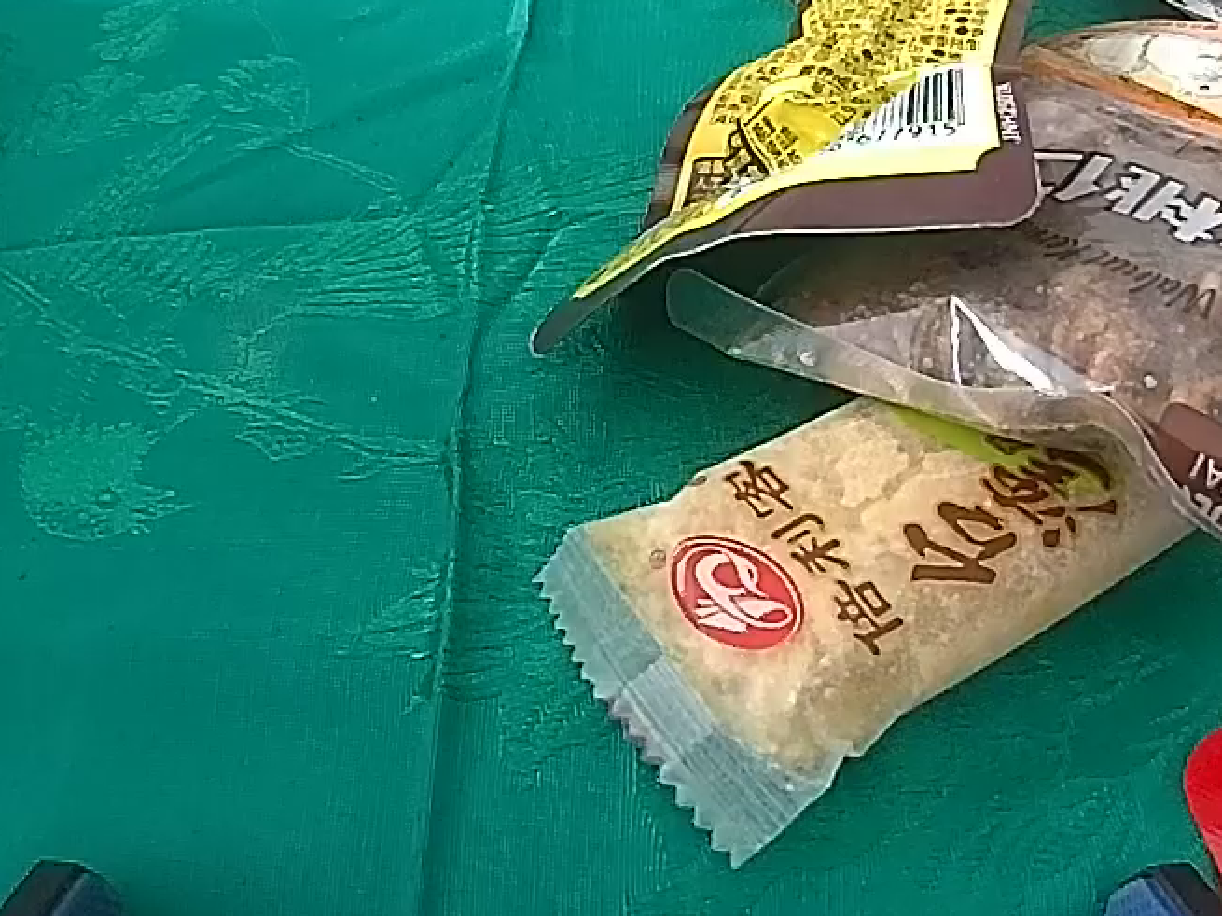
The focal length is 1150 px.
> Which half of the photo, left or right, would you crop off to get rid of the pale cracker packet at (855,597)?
right
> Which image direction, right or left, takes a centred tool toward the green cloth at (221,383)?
left
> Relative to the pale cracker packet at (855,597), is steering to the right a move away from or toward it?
toward
